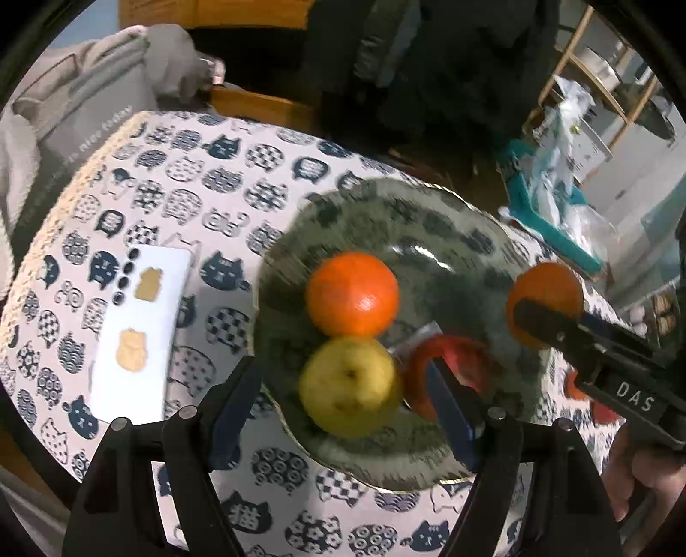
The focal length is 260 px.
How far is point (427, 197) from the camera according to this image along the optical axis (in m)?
0.26

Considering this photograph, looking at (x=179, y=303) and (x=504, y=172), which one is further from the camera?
(x=504, y=172)

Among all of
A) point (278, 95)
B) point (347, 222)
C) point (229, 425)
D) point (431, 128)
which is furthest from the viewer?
point (278, 95)

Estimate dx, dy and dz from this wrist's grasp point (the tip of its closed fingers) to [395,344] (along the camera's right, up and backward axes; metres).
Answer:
(0.046, -0.012, -0.084)

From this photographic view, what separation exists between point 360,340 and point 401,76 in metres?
0.43

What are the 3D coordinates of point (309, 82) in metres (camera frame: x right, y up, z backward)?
(-0.060, 0.397, -0.389)

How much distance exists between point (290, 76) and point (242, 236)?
0.60 meters

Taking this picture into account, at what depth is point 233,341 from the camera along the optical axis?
7.54 inches

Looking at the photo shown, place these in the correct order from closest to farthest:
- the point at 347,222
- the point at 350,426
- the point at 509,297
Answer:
the point at 350,426 → the point at 509,297 → the point at 347,222

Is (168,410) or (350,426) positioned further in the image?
(168,410)

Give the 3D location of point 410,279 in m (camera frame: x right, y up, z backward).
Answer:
(0.065, 0.009, -0.242)

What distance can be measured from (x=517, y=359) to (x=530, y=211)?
0.32 m

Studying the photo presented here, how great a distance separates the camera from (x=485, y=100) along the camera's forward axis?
0.37m

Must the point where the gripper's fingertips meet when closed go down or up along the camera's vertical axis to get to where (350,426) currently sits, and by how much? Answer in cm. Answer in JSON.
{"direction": "down", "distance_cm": 3.7}

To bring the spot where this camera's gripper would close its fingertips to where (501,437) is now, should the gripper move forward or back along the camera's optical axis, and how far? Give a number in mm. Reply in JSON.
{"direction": "back", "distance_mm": 73}

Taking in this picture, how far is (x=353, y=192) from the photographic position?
247 mm

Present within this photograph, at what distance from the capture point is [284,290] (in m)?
0.21

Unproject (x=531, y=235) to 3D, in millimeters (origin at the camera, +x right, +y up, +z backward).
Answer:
(364, 103, -401)

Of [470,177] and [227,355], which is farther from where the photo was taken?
[470,177]

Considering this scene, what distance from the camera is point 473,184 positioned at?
1.804 feet

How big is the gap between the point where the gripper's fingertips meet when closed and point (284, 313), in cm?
8.5

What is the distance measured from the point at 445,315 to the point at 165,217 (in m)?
0.28

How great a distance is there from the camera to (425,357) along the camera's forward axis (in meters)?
0.16

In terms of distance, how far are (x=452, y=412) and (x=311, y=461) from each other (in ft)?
0.44

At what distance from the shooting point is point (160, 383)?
152 millimetres

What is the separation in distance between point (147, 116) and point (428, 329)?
44.1cm

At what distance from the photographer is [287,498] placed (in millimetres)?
143
